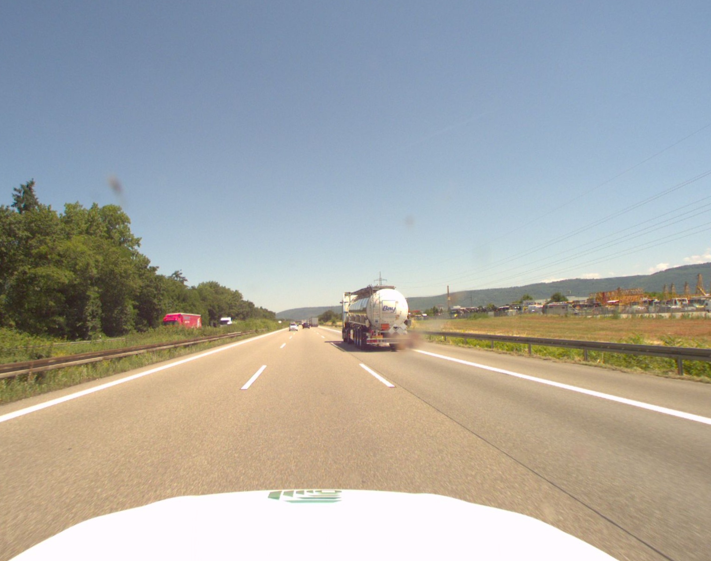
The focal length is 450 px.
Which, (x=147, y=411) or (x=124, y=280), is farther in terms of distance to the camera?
(x=124, y=280)

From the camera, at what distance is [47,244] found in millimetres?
49490

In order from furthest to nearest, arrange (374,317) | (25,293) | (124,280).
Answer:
1. (124,280)
2. (25,293)
3. (374,317)

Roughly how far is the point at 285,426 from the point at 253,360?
1244 cm

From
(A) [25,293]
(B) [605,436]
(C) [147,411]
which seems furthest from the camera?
(A) [25,293]

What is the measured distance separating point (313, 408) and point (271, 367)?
24.9 ft

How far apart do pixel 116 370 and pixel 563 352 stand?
1870cm

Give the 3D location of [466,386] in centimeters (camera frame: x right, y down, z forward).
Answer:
(248, 245, 1072)

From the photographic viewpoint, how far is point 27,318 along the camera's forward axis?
160 feet

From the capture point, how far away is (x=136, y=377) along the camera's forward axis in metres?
12.5

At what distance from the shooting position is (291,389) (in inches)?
399

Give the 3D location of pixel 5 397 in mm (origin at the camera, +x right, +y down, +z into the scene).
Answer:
(-7142, 2327, 8232)

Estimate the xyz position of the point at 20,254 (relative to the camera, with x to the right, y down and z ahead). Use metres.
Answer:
(-41.33, -3.25, 51.42)

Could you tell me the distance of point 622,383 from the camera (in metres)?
11.3

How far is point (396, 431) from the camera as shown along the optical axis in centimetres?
622

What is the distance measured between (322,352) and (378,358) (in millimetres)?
4901

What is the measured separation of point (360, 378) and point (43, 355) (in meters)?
8.25

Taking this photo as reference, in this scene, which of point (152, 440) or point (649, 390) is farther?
point (649, 390)

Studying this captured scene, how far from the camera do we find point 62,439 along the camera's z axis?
5537 millimetres

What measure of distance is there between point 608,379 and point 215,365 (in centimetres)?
1214

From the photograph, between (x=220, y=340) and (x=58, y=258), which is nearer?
(x=220, y=340)

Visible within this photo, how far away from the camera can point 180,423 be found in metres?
6.55

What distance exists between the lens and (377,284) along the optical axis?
78.9ft
